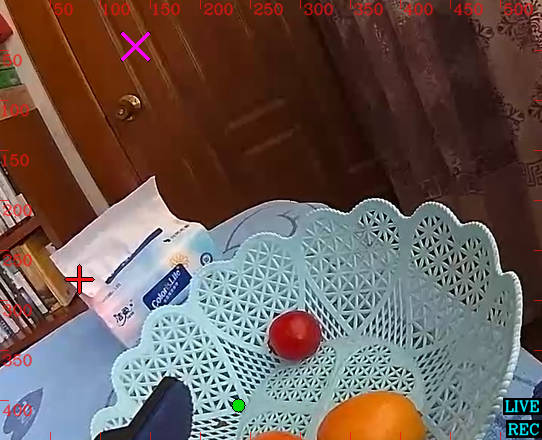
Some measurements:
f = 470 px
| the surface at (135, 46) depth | 116.4 cm |
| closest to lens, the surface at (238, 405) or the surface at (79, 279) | The surface at (238, 405) |
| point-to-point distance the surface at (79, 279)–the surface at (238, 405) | 22.2 cm |
